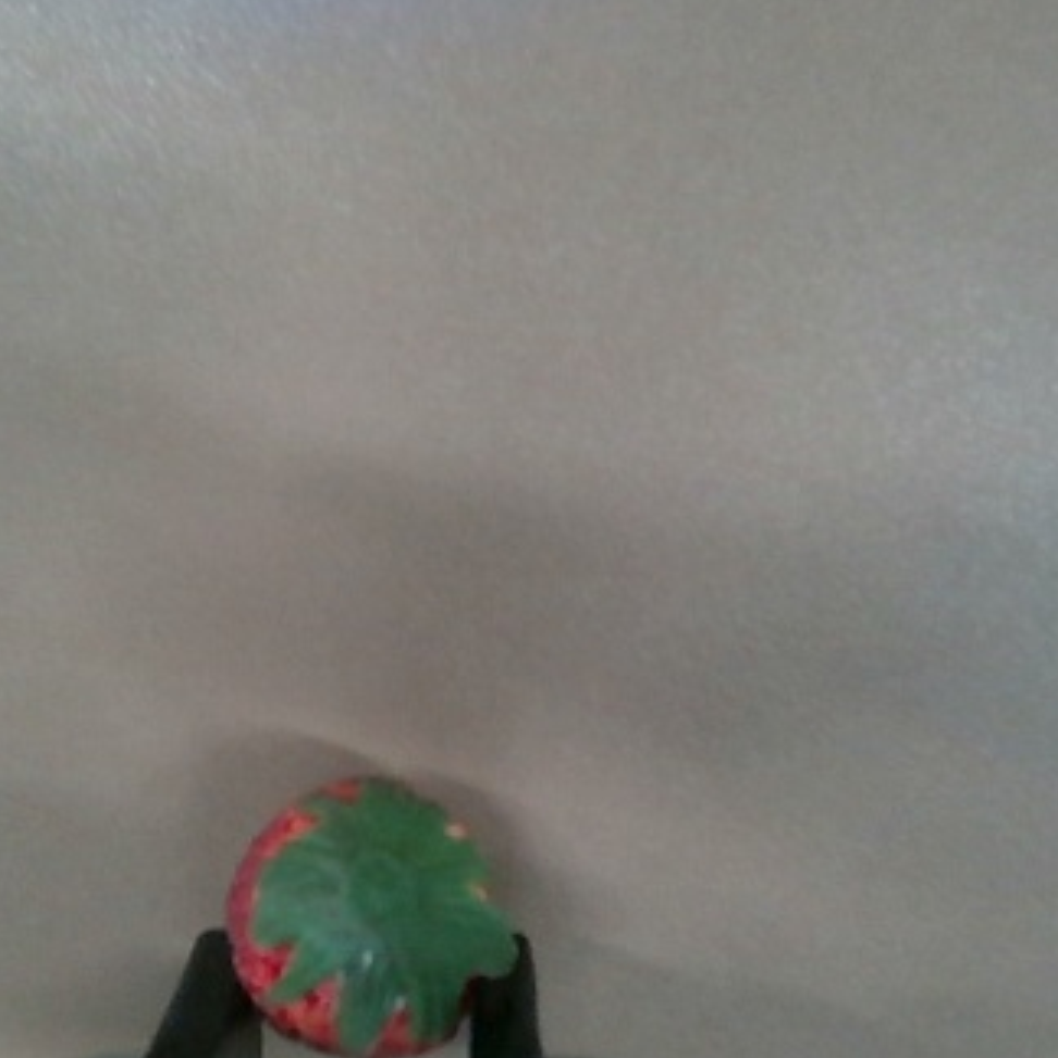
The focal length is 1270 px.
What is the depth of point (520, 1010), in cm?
13.8
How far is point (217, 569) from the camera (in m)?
0.155
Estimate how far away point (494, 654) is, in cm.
15.7
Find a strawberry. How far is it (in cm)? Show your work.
Position in the image: (360, 919)
Endpoints: (269, 1020), (463, 826)
Span in the image = √((463 - 269)² + (1020 - 826)²) = 274 px
Physical span ≈ 3.1 cm
Depth = focal length · physical span / span in the image = 1270 · 3.1 / 274 = 14.4 cm
